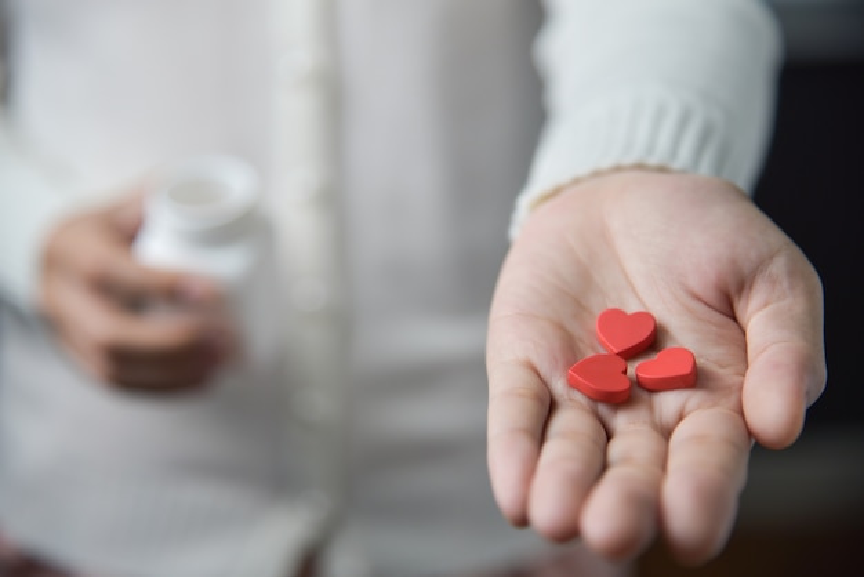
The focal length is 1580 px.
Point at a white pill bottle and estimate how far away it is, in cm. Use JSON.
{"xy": [218, 246], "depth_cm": 64.6}
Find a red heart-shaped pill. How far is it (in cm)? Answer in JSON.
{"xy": [601, 378], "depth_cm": 47.6}
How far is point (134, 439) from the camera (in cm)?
68.1
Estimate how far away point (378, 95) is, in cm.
69.8
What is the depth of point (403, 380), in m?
0.701
